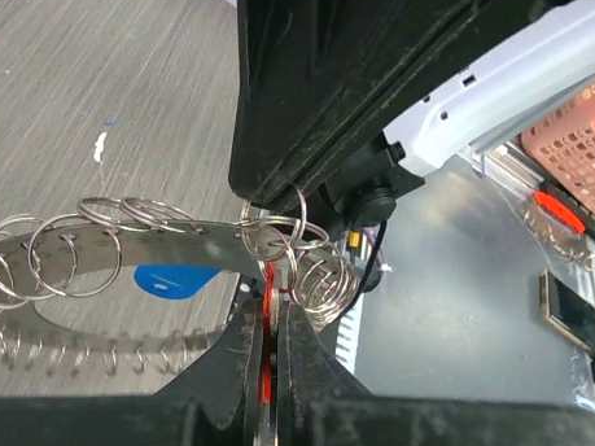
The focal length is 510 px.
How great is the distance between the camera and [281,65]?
0.125 meters

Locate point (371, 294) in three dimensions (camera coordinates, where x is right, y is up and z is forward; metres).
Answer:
(0.074, -0.073, 0.516)

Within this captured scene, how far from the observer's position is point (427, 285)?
0.570m

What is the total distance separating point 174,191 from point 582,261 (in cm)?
66.1

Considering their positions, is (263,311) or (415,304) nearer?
(263,311)

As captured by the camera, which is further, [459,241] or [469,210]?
[469,210]

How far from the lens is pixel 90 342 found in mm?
338

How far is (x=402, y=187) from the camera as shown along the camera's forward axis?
40.1 centimetres

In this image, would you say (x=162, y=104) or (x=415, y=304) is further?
(x=415, y=304)

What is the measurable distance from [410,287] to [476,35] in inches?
18.21

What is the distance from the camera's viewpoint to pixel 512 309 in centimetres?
63.9

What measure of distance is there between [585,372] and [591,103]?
1.268ft

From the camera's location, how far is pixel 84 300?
355 mm

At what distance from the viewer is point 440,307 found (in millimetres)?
564

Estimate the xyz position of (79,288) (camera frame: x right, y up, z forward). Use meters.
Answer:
(-0.157, -0.047, 0.357)

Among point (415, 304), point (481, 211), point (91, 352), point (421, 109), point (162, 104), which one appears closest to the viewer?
point (91, 352)

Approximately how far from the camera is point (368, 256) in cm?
52.8

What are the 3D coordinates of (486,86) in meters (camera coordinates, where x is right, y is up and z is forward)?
(0.124, 0.090, 0.345)

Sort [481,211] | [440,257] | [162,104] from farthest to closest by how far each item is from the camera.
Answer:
[481,211] → [440,257] → [162,104]

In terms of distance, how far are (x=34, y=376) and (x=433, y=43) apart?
1.041 feet

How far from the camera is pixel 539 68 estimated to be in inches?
12.97

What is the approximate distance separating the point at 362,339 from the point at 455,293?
0.166 meters

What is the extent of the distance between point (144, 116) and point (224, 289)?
0.177 metres
